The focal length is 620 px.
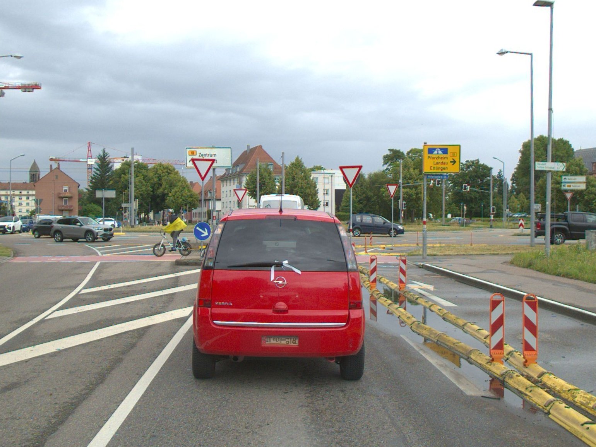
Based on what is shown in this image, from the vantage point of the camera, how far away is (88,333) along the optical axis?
8.42 metres

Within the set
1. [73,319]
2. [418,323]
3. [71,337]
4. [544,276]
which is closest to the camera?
[71,337]

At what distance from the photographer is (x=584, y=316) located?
10310 mm

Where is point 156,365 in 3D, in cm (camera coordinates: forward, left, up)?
(655, 148, -142)

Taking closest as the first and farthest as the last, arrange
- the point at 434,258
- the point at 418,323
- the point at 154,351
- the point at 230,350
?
the point at 230,350, the point at 154,351, the point at 418,323, the point at 434,258

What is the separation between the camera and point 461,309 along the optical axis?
11288 millimetres

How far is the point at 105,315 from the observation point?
32.8 ft

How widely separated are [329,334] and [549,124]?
17.1m

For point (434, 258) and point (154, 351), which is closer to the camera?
point (154, 351)

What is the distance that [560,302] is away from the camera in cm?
1143

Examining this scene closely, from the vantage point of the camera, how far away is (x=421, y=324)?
355 inches

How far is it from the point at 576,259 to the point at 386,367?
45.0 feet

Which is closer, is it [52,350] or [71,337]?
[52,350]

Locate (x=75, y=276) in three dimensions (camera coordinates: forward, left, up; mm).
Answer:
(17677, 6331, -1429)

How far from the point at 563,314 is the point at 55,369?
27.2ft

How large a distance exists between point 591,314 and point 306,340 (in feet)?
21.4

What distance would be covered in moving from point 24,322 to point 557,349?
7.63 m

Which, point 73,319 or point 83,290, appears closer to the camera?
point 73,319

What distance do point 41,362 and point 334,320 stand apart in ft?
10.9

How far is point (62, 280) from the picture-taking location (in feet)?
53.8

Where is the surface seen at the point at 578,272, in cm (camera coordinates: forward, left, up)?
(1539, -685, -114)

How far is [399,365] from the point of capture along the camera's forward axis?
6.64 m

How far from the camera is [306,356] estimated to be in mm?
5541
